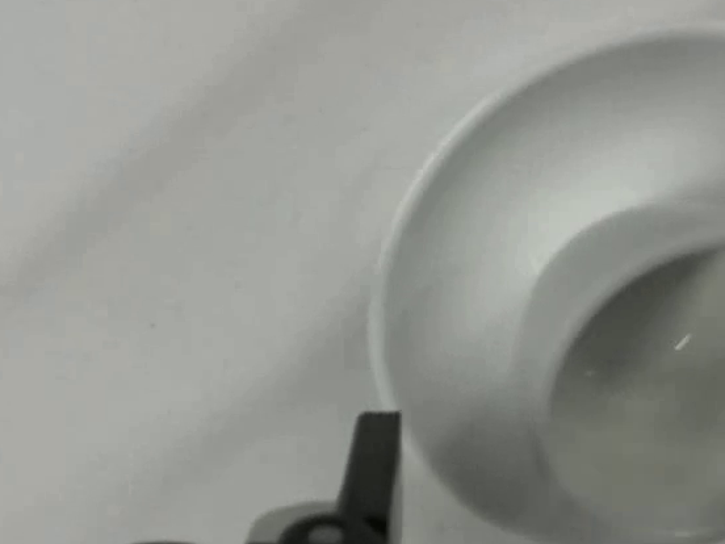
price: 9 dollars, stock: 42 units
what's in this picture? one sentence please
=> a round white dish with what looks like a cup in its middle sits on a pale surface, with a dark gripper part at the bottom edge.
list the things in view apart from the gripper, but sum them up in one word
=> crockery
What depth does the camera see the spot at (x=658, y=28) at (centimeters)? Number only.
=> 17.9
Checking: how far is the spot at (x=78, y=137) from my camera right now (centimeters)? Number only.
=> 20.0
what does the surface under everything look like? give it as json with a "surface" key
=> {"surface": "plain pale grey-white with soft shadows"}
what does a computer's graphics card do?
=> it processes and renders the images that get shown on the screen.
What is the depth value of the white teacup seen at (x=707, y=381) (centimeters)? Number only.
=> 21.1
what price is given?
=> the price is 9 dollars.
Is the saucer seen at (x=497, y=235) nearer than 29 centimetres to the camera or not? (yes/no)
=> Yes.
